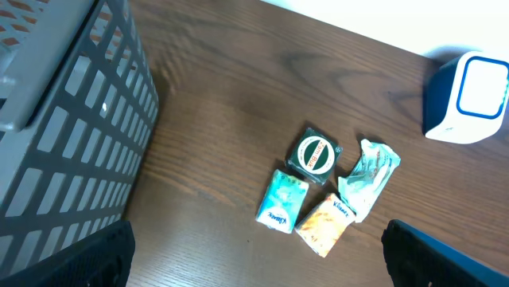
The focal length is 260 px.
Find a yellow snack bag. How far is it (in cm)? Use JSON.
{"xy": [322, 226], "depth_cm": 35.2}
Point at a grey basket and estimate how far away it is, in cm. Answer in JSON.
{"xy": [76, 119], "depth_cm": 16.4}
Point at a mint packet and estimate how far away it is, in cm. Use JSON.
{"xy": [359, 187], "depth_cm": 36.2}
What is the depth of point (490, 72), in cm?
37.0
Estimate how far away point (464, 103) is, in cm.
37.3
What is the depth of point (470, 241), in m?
0.400
